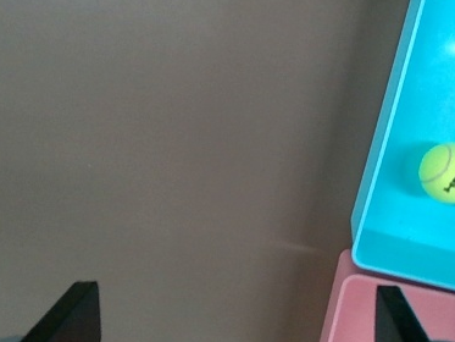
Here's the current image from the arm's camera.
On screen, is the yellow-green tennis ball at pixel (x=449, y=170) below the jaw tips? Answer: No.
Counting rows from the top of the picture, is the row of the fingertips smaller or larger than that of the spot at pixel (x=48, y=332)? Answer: The row number is smaller for the fingertips.
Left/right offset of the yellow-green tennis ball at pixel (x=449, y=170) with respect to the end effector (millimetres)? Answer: That's 198mm to the right.
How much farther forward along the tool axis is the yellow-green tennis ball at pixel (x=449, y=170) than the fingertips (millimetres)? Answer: 324mm ahead.
